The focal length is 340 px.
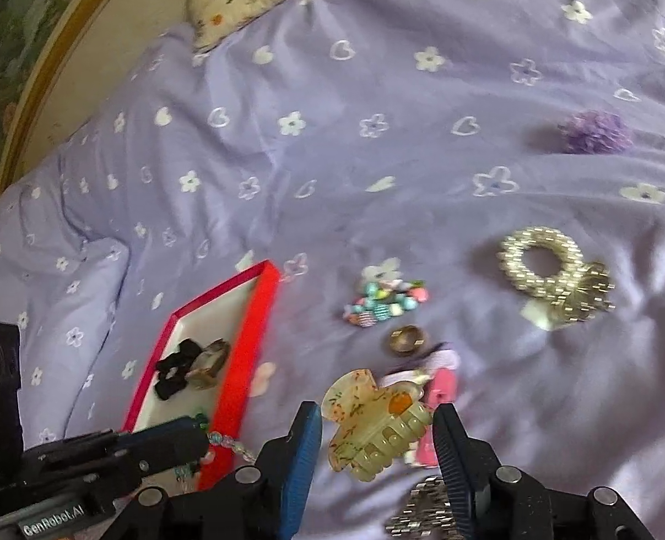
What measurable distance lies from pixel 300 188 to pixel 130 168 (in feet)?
1.47

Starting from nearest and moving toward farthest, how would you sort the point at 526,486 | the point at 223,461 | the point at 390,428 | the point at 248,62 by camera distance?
the point at 526,486 → the point at 390,428 → the point at 223,461 → the point at 248,62

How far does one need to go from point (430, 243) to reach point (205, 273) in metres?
0.41

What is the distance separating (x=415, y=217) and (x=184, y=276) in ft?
1.53

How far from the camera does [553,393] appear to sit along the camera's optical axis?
5.45 inches

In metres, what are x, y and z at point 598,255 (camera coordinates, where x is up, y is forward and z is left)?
(0.017, 0.176, -0.175)

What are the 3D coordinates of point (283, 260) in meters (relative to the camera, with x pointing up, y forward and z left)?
(0.014, 0.437, 0.063)

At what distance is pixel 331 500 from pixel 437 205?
0.27 metres

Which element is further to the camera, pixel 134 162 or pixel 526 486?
pixel 134 162

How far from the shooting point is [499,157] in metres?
0.32

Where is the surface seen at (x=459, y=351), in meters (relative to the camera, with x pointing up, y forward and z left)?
(-0.050, 0.198, -0.079)

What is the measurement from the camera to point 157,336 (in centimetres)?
51.9

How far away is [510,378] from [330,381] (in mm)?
129

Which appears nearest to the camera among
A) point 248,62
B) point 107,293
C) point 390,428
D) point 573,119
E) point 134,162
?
point 390,428

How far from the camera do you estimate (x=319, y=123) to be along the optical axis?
0.53 meters

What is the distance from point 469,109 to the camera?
0.41 metres

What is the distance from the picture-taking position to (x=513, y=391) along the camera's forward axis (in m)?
0.15

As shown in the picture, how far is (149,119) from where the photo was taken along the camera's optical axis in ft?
1.89

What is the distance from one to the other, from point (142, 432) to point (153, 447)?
0.02 m

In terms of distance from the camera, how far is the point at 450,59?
41.2 centimetres

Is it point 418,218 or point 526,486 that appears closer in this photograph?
point 526,486

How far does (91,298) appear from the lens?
68.5 centimetres
